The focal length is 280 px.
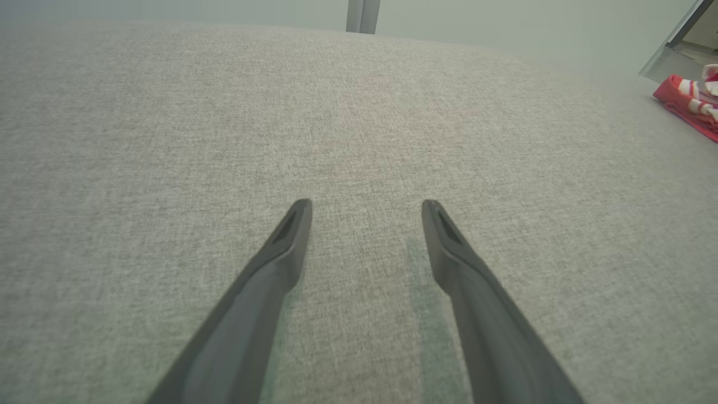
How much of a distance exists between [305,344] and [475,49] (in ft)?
1.156

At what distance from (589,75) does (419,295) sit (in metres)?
0.382

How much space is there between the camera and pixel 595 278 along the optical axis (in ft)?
0.389

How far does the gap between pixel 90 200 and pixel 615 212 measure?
0.256 m

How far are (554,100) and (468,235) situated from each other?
0.195 meters

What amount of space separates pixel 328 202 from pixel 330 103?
0.265 feet

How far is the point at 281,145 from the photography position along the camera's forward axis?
142mm

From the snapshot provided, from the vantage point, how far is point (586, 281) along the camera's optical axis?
117mm

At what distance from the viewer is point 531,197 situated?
0.144 metres

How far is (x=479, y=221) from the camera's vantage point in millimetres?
128

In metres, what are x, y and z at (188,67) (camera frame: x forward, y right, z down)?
(0.182, -0.118, -0.084)

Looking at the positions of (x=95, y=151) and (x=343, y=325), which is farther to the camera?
(x=95, y=151)

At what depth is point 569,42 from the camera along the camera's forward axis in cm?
76.4

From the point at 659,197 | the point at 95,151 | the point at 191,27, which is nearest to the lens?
the point at 95,151

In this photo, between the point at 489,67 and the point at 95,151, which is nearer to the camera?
the point at 95,151

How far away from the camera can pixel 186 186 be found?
116mm

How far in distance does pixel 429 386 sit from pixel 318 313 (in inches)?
1.65

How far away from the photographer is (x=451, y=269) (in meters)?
0.078

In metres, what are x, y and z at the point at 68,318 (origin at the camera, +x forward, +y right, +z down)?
(0.078, -0.091, 0.040)

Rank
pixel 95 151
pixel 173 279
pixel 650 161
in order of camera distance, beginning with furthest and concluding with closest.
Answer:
1. pixel 650 161
2. pixel 95 151
3. pixel 173 279

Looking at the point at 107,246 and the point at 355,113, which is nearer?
the point at 107,246

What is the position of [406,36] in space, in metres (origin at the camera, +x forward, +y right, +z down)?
(0.655, 0.110, -0.372)

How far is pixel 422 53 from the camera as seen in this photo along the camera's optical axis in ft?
0.892
